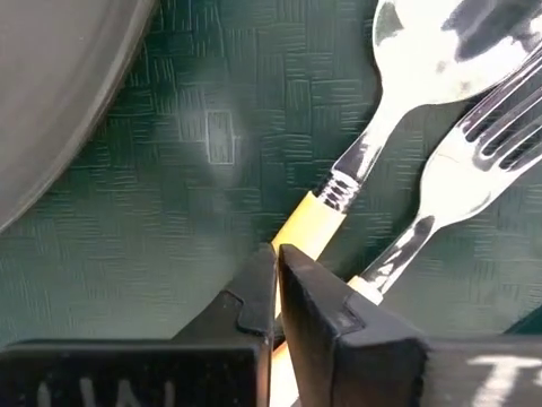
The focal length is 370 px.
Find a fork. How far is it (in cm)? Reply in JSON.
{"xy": [474, 165], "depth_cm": 10.7}
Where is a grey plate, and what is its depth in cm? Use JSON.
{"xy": [8, 66], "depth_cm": 11.7}
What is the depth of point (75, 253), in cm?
13.3
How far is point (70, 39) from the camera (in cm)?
11.4
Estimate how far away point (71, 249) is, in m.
0.13
